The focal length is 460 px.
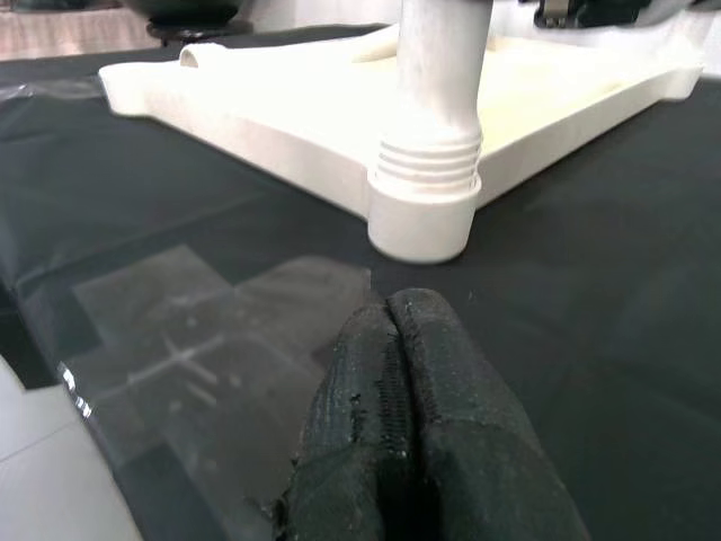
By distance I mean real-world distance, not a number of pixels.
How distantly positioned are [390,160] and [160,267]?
11.2 centimetres

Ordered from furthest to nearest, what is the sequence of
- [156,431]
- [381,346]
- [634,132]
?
[634,132] > [156,431] > [381,346]

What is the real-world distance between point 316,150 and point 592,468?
184 millimetres

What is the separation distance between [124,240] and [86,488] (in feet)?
0.37

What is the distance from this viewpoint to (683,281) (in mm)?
208

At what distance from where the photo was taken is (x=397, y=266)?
20.6cm

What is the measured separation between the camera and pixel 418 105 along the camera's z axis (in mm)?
177

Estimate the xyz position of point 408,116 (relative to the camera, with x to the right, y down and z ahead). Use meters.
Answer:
(0.017, -0.061, 0.178)

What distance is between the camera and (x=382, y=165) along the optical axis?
18.9cm

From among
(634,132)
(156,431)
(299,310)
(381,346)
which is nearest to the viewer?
(381,346)

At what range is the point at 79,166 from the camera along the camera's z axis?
0.935 feet

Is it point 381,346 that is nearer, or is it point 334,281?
point 381,346

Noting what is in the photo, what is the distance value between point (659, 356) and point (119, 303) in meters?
0.21

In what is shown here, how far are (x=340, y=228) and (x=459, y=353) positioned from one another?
0.17m

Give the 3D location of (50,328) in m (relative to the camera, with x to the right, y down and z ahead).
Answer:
(-0.119, 0.021, 0.168)

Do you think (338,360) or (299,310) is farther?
(299,310)

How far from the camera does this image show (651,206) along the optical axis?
27.1 cm

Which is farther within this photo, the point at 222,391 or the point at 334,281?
the point at 334,281

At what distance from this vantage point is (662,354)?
16.8 centimetres

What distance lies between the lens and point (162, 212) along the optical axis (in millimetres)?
240

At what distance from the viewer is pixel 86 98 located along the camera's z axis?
39.9 centimetres

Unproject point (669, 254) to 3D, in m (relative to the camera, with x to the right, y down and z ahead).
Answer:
(0.154, -0.009, 0.227)

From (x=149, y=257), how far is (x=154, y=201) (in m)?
0.06
